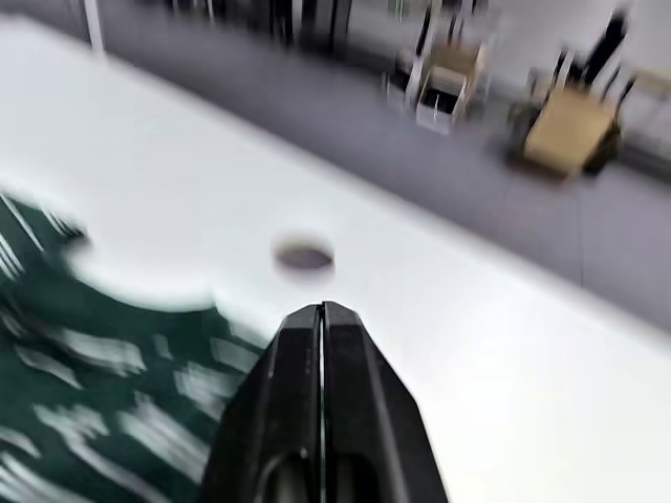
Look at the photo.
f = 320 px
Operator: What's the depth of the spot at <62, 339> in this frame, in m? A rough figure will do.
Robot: I'd estimate 0.18 m.
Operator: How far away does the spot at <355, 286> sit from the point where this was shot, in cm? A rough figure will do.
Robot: Roughly 25 cm from the viewpoint.
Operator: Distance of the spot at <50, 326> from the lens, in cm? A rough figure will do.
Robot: Estimated at 18 cm.
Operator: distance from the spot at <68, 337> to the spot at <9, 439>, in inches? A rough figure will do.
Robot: Around 2 in, point to point.
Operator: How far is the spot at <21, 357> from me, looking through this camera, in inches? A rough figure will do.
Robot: Maybe 7 in.
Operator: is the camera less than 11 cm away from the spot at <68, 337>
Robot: no
